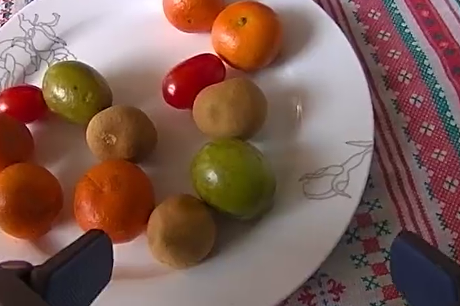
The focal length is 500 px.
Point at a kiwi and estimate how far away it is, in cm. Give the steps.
Location: (230, 108)
Opposite edges: (193, 108), (267, 108)
Size in pixels = 267 − 193 = 74 px
Physical size ≈ 3.0 cm
Distance from the camera = focal length × physical size ÷ size in pixels = 500 × 3.0 ÷ 74 = 20.3 cm
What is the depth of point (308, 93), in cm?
22.0
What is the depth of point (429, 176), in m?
0.203
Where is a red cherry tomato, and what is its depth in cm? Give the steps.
Location: (204, 69)
Opposite edges: (166, 101), (218, 56)
Size in pixels = √((218 − 166)² + (101 − 56)²) = 69 px
Physical size ≈ 3.0 cm
Distance from the camera = focal length × physical size ÷ size in pixels = 500 × 3.0 ÷ 69 = 21.7 cm
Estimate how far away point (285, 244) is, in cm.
18.3
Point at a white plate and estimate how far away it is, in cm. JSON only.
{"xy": [105, 18], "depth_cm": 25.4}
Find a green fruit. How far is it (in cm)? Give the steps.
Location: (233, 179)
Opposite edges: (192, 162), (274, 191)
Size in pixels = √((274 − 192)² + (191 − 162)²) = 87 px
Physical size ≈ 3.2 cm
Distance from the camera = focal length × physical size ÷ size in pixels = 500 × 3.2 ÷ 87 = 18.4 cm
